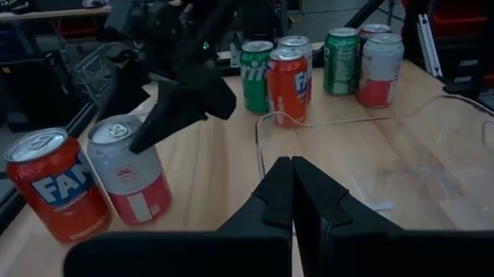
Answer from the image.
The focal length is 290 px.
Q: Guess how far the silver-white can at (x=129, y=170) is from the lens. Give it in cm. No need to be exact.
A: 29 centimetres.
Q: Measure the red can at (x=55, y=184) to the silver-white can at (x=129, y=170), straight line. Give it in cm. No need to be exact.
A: Just about 7 centimetres.
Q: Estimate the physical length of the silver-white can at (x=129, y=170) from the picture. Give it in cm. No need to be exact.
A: I make the silver-white can at (x=129, y=170) about 13 centimetres.
